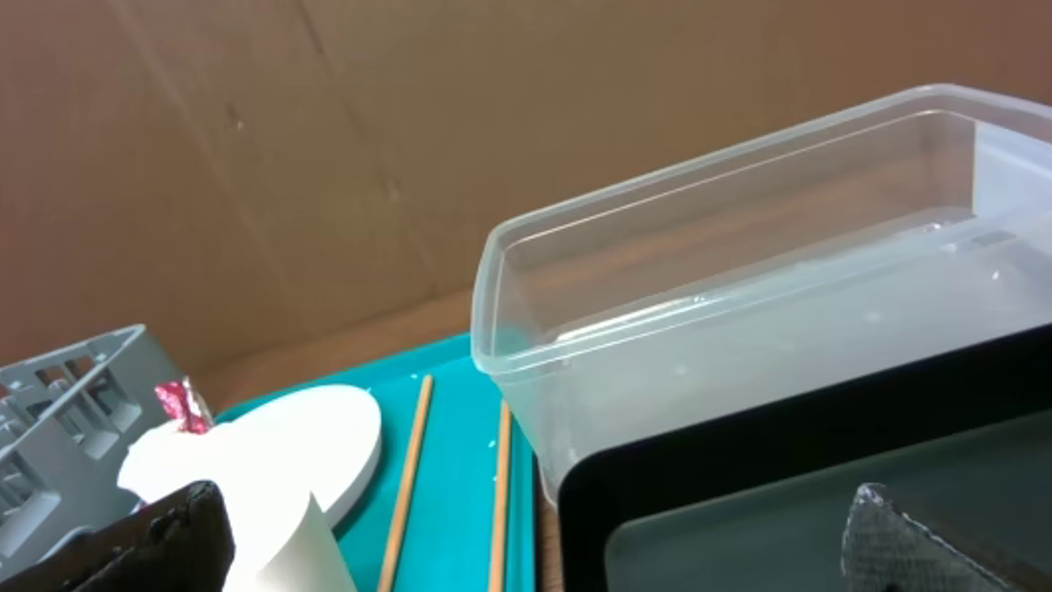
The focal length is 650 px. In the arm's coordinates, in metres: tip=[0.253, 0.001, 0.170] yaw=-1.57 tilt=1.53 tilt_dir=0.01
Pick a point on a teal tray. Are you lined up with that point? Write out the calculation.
Teal tray: at (445, 561)
Spot straight below the gripper: below the image
Offset right in the image: about -0.113 m
Offset up in the image: about 0.166 m
Image right, in the arm's axes = (cos(yaw), sin(yaw)) = (cos(-1.57), sin(-1.57)) = (0.001, -1.000)
Image up, in the arm's axes = (-sin(yaw), cos(yaw)) = (1.000, 0.001)
Move = offset right * image right + offset up * image up = -0.113 * (0.001, -1.000) + 0.166 * (1.000, 0.001) = (0.166, 0.113) m
Target = tip + move = (0.253, 0.001) + (0.166, 0.113) = (0.419, 0.114) m
Distance to move = sqrt(0.166^2 + 0.113^2) = 0.201 m
Lined up (within 0.02 m)? 0.201 >= 0.02, so no
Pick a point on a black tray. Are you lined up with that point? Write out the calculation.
Black tray: at (1013, 430)
Spot straight below the gripper: below the image
Offset right in the image: about 0.167 m
Offset up in the image: about 0.160 m
Image right, in the arm's axes = (cos(yaw), sin(yaw)) = (cos(-1.57), sin(-1.57)) = (0.001, -1.000)
Image up, in the arm's axes = (-sin(yaw), cos(yaw)) = (1.000, 0.001)
Move = offset right * image right + offset up * image up = 0.167 * (0.001, -1.000) + 0.160 * (1.000, 0.001) = (0.160, -0.167) m
Target = tip + move = (0.253, 0.001) + (0.160, -0.167) = (0.413, -0.166) m
Distance to move = sqrt(0.160^2 + (-0.167)^2) = 0.231 m
Lined up (within 0.02 m)? 0.231 >= 0.02, so no
